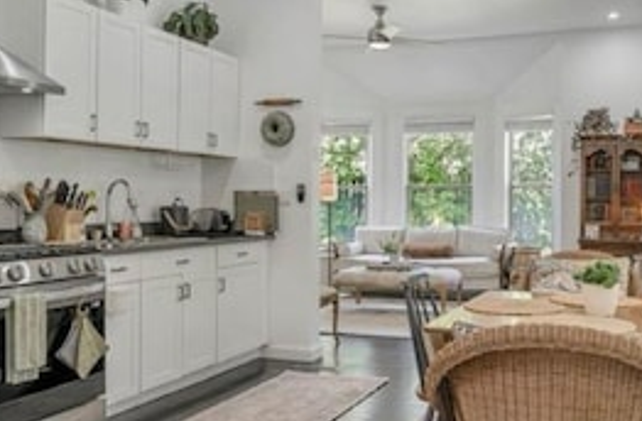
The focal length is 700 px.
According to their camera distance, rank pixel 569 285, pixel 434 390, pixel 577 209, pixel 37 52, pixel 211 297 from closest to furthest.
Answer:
pixel 434 390 → pixel 569 285 → pixel 37 52 → pixel 211 297 → pixel 577 209

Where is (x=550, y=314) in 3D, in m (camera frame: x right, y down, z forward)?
(0.85, 0.38, 2.50)

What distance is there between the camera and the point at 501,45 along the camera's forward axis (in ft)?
26.6

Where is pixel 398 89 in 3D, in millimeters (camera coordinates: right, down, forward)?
(1043, -1577, 9036)

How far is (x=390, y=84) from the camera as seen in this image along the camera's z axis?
9016 millimetres

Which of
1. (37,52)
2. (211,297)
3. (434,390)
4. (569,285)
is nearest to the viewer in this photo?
(434,390)

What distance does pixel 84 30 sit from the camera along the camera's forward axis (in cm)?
420

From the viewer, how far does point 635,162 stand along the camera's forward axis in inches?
273

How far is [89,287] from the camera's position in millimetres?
3658

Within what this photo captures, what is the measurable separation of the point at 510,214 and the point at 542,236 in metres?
0.50

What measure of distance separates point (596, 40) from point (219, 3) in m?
4.34

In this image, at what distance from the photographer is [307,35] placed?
5381 millimetres

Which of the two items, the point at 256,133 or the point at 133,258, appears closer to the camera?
the point at 133,258

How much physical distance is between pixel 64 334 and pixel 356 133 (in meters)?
6.43

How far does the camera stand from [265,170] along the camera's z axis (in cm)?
550

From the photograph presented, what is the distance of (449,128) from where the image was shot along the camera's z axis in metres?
8.93

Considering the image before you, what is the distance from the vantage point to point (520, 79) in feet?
27.2

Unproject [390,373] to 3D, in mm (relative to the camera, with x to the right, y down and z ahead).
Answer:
(519, 1147, 4966)

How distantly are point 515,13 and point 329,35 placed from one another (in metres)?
2.12

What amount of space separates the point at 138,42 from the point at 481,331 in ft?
12.0

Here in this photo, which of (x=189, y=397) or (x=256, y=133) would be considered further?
(x=256, y=133)

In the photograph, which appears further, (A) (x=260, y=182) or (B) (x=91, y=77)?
(A) (x=260, y=182)

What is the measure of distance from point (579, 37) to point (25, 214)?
609 centimetres
